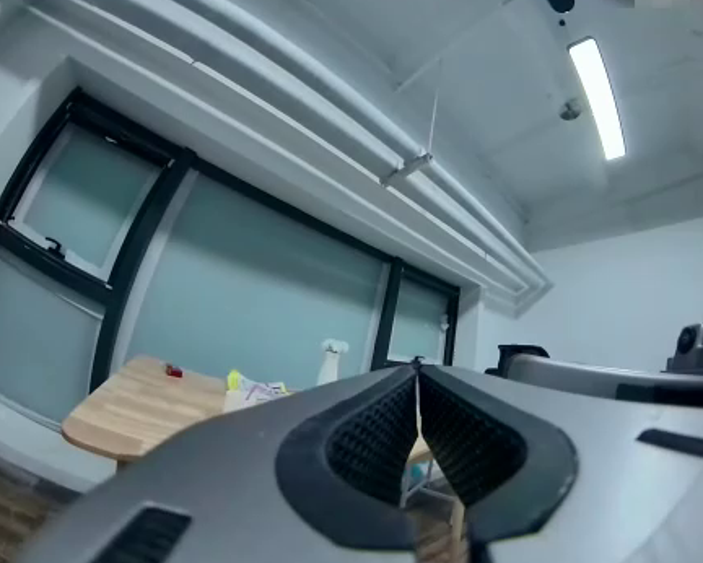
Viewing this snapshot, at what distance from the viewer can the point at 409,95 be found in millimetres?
1791

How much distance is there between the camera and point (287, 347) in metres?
1.571

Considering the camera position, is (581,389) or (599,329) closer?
(581,389)

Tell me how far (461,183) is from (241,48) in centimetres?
205.3

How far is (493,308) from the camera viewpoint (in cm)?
240.2

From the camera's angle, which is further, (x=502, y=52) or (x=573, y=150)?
(x=573, y=150)

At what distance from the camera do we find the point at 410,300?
2.152 m

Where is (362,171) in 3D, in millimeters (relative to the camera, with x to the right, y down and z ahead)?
(46, -667, 1407)

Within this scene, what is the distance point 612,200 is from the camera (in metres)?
1.846

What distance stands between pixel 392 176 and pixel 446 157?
1103 millimetres

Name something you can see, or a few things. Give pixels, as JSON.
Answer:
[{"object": "table", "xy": [130, 407]}]

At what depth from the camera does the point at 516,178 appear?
2.423 metres

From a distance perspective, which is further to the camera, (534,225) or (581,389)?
(534,225)

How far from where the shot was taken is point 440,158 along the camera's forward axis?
193.2 centimetres

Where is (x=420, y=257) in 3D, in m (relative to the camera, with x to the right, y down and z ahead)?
(0.555, -0.184, 1.923)

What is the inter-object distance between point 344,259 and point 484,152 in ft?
6.628

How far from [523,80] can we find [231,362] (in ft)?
9.930

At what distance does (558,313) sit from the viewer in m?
2.245
